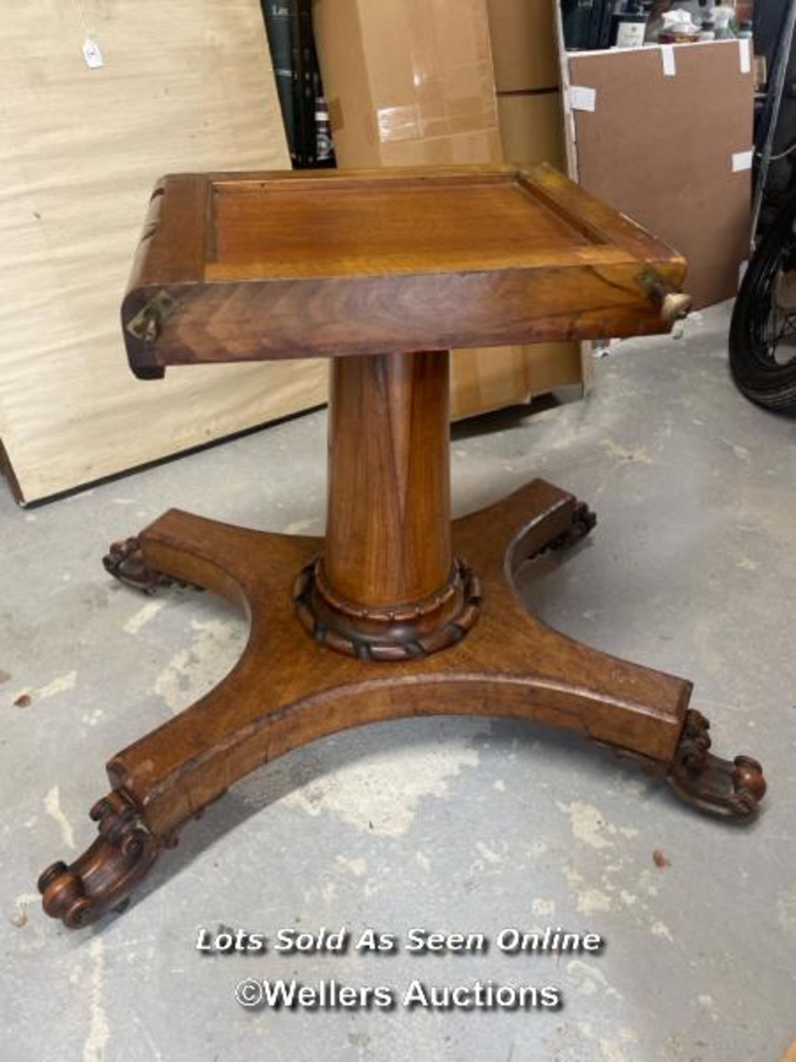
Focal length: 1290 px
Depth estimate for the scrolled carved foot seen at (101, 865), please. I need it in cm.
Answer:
Roughly 127.7 centimeters.
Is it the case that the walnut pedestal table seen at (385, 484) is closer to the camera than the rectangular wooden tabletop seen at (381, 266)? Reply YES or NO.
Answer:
NO
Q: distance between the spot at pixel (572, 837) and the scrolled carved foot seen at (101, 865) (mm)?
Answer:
Roughly 494 millimeters.
